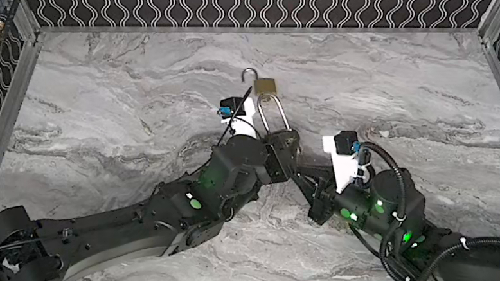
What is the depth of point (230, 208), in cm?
65.3
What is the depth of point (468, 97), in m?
1.094
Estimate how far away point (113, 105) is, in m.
1.092
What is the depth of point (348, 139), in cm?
71.7
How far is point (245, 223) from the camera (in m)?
0.913
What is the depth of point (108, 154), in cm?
100.2
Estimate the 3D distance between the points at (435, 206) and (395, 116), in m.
0.215
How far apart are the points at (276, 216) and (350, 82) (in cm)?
37.9
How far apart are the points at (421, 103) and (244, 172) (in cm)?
64.0
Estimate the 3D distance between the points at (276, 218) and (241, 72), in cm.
36.6
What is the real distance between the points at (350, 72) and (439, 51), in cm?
24.3
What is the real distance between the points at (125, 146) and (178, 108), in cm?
14.8
